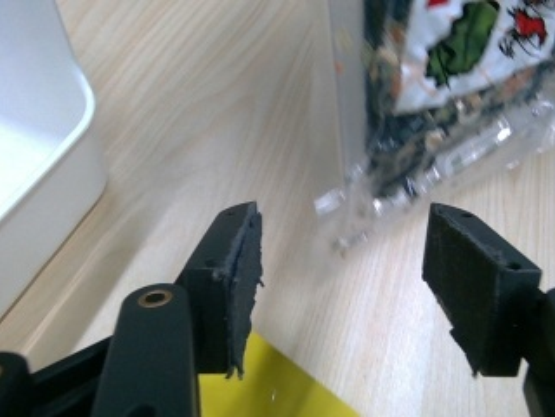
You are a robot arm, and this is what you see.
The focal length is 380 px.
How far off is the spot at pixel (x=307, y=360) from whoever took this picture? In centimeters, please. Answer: about 15.4 centimetres
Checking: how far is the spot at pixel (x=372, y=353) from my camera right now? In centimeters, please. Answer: about 15.8 centimetres
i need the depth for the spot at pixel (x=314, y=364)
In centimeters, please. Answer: about 15.4 centimetres
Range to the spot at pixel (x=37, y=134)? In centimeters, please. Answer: about 18.9 centimetres
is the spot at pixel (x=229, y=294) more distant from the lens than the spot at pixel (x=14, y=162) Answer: no
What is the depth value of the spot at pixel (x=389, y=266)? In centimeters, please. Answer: about 18.0 centimetres
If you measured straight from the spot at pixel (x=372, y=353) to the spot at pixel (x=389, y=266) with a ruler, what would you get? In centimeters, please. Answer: about 4.3 centimetres
